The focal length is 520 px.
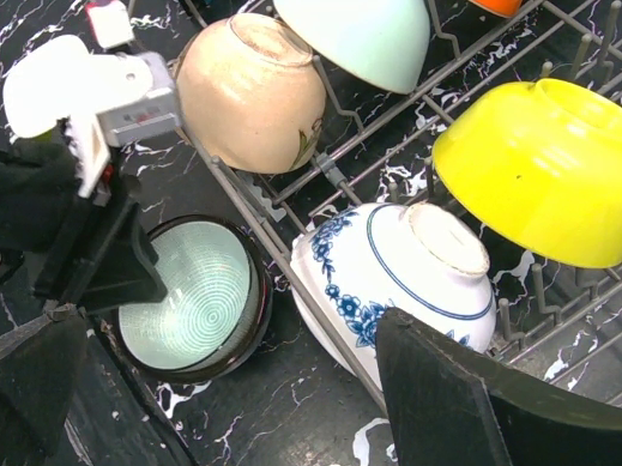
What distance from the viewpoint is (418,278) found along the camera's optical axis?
244 mm

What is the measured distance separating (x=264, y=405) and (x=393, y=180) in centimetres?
20.3

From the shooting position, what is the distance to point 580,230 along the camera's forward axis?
0.814 ft

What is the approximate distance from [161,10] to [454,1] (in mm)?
312

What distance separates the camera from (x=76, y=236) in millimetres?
277

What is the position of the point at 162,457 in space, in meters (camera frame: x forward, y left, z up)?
(0.397, 0.119, -0.180)

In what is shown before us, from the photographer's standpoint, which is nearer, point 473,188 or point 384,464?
point 473,188

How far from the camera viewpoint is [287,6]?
344 mm

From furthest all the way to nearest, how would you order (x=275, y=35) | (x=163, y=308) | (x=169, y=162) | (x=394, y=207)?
(x=169, y=162) → (x=163, y=308) → (x=275, y=35) → (x=394, y=207)

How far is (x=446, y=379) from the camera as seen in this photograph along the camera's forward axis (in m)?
0.10

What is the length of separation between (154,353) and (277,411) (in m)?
0.10

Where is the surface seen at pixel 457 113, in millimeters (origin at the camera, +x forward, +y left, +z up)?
(431, -114, 95)

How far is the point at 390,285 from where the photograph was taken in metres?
0.24

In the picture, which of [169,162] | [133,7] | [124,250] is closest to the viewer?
[124,250]

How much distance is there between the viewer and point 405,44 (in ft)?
1.14

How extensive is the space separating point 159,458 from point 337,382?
0.16 meters

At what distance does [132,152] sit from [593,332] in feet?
1.35

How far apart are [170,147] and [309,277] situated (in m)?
0.28

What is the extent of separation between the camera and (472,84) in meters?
0.43

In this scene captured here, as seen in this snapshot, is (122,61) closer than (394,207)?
Yes

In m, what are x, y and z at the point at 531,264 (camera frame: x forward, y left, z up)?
(0.382, -0.153, -0.022)

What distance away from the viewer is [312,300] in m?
0.24

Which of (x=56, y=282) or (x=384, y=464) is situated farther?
(x=384, y=464)
